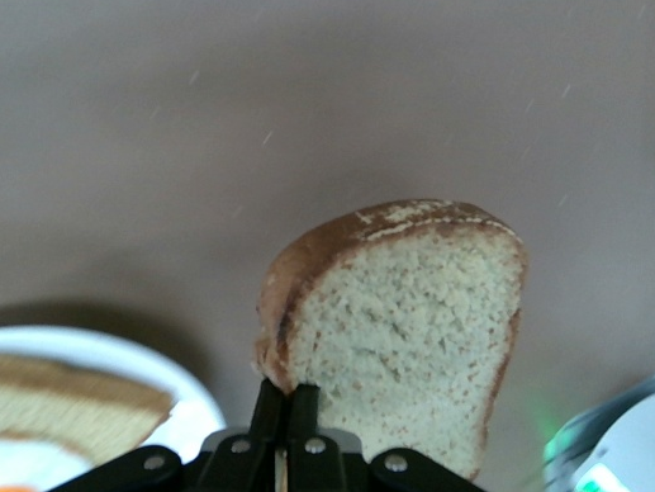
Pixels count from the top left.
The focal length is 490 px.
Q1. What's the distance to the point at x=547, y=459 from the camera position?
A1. About 519 mm

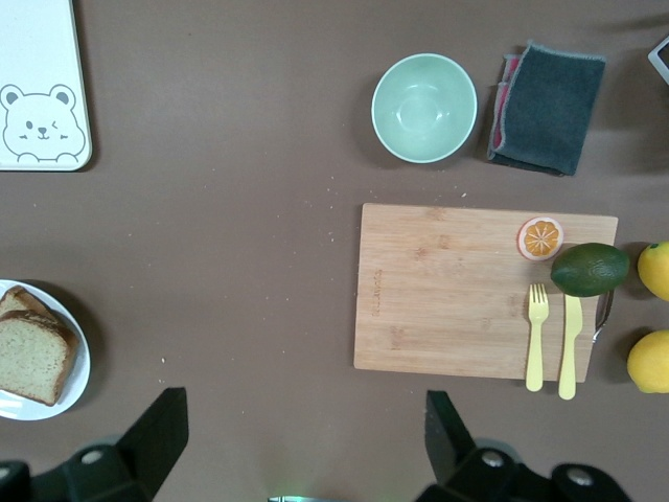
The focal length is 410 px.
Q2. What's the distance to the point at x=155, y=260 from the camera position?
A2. About 581 mm

